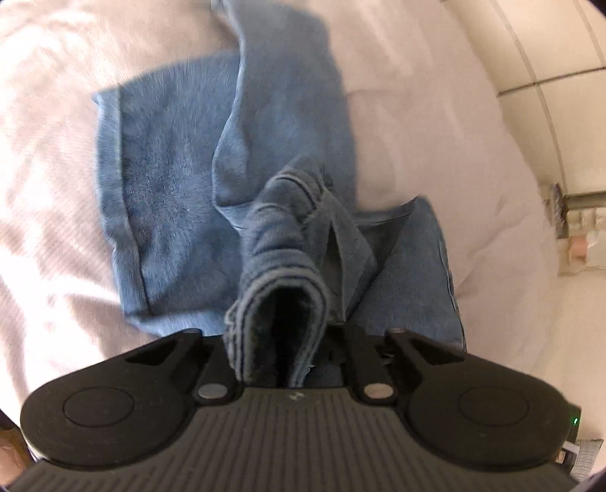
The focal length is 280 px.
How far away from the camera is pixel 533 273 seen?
1.765 ft

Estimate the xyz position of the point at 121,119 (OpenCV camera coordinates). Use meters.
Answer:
(-0.127, -0.086, 0.156)

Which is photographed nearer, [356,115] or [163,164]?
[163,164]

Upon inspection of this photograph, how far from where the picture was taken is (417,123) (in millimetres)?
383

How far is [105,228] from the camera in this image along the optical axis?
0.156 metres

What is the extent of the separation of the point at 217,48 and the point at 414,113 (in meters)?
0.311

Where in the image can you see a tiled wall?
[548, 94]

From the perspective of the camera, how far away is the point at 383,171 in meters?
0.332

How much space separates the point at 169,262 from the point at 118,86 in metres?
0.141

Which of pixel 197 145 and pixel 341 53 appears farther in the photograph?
pixel 341 53

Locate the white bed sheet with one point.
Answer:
(57, 132)

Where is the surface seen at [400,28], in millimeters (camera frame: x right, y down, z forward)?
(183, -392, 384)

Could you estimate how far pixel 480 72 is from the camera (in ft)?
2.238

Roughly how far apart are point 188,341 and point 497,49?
1814 millimetres

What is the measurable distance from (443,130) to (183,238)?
1.522 ft

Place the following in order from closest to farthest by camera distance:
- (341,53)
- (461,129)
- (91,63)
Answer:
(91,63)
(341,53)
(461,129)

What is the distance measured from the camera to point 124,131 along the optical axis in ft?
0.525

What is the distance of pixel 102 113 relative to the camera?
0.149 meters

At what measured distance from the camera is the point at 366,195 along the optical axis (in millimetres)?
310
